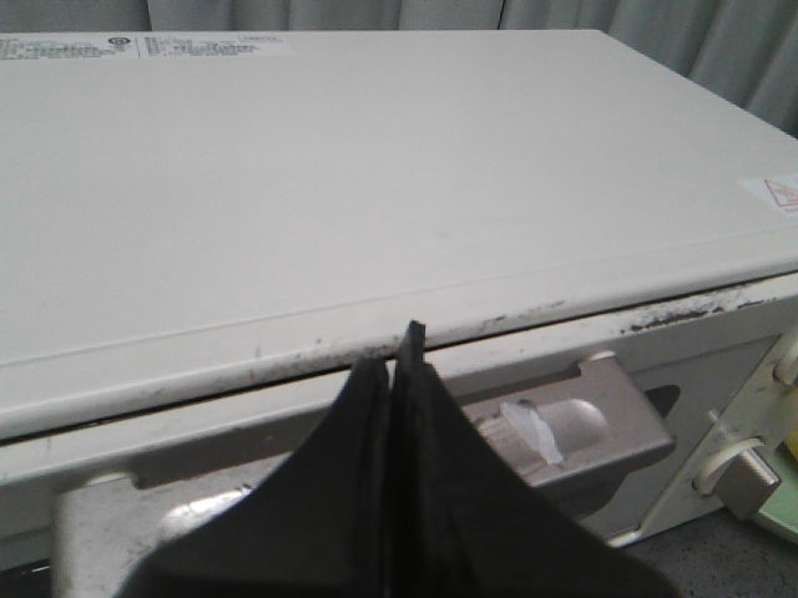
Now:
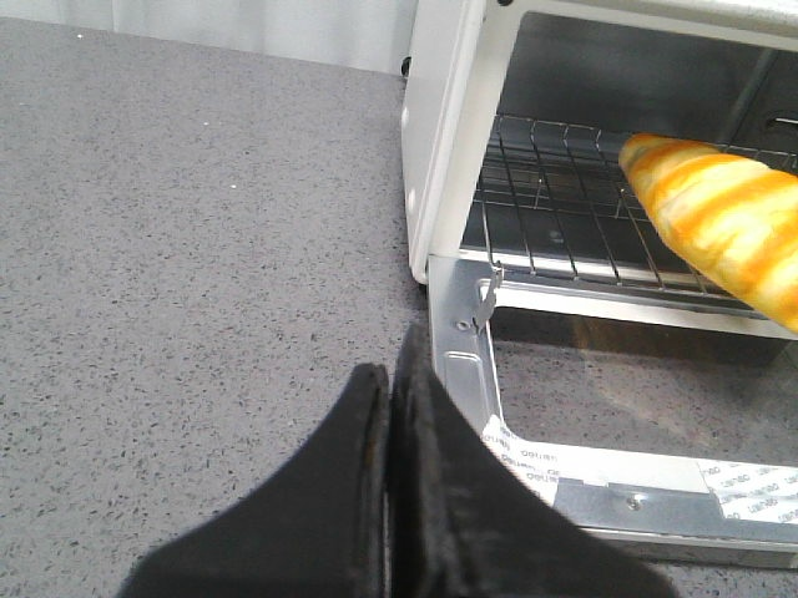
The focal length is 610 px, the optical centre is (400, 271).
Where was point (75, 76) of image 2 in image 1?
out of view
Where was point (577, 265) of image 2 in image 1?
out of view
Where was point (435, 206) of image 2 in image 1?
out of view
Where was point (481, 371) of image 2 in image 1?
out of view
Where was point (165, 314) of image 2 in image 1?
out of view
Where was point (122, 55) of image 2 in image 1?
out of view
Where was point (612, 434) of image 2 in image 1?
out of view
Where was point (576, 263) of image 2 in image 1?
out of view
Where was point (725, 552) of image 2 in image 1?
out of view
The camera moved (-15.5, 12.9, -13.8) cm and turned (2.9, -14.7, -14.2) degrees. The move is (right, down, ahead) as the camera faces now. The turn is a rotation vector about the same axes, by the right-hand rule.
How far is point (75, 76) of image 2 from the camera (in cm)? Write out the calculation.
Match in image 1: out of view, so can't triangulate
Depth ≈ 55.8 cm
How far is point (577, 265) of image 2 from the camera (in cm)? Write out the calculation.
Match in image 1: out of view, so can't triangulate
Depth ≈ 37.2 cm
